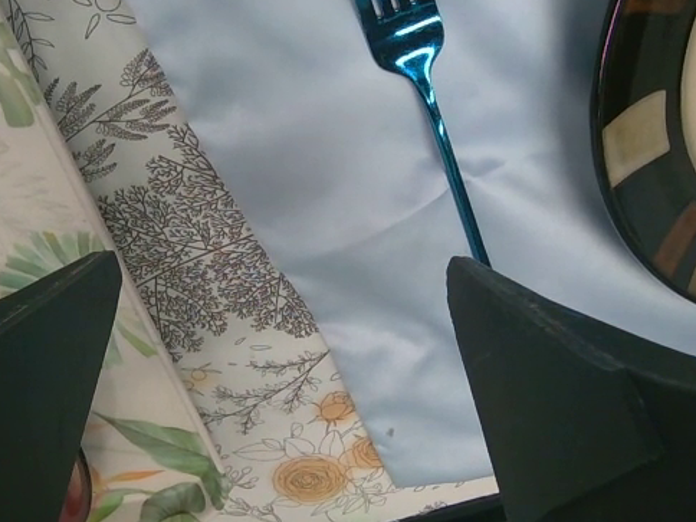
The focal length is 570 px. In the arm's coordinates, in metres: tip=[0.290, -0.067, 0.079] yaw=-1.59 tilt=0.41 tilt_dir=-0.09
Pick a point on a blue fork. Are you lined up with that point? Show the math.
Blue fork: at (404, 29)
Where the gripper would land: (278, 172)
Offset right in the picture ~ 0.040 m
Offset up in the picture ~ 0.052 m
Picture right, in the arm's axes = (cos(yaw), sin(yaw)) = (cos(-1.59), sin(-1.59)) = (-0.019, -1.000)
Picture up, in the arm's axes = (-sin(yaw), cos(yaw)) = (1.000, -0.019)
Move = offset right * picture right + offset up * picture up = 0.040 * (-0.019, -1.000) + 0.052 * (1.000, -0.019) = (0.051, -0.041) m
Target = tip + move = (0.290, -0.067) + (0.051, -0.041) = (0.341, -0.108) m
Distance to move = sqrt(0.051**2 + (-0.041)**2) = 0.065 m
Lined up (within 0.02 m)? 0.065 >= 0.02, so no
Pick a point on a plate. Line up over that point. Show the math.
Plate: at (673, 101)
Where the gripper would land: (278, 172)
Offset right in the picture ~ 0.125 m
Offset up in the picture ~ 0.032 m
Picture right, in the arm's axes = (cos(yaw), sin(yaw)) = (cos(-1.59), sin(-1.59)) = (-0.019, -1.000)
Picture up, in the arm's axes = (-sin(yaw), cos(yaw)) = (1.000, -0.019)
Move = offset right * picture right + offset up * picture up = 0.125 * (-0.019, -1.000) + 0.032 * (1.000, -0.019) = (0.030, -0.126) m
Target = tip + move = (0.290, -0.067) + (0.030, -0.126) = (0.320, -0.193) m
Distance to move = sqrt(0.030**2 + (-0.126)**2) = 0.130 m
Lined up before moving (within 0.02 m)? 0.130 >= 0.02, so no
